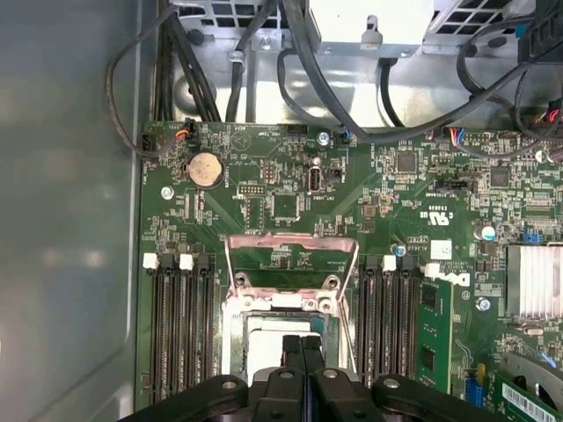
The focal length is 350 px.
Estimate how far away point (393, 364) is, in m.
0.208
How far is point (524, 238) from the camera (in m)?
0.208
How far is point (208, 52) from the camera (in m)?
0.233
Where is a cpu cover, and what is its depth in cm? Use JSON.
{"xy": [292, 240], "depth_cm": 20.7}
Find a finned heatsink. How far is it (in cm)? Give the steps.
Pixel: (537, 281)
Edge pixels: (534, 245), (534, 316)
Size in the image = 316 - 245 = 71 px
True size ≈ 4.1 cm
Distance from the camera = focal length × true size / size in the image = 350 × 4.1 / 71 = 20.2 cm
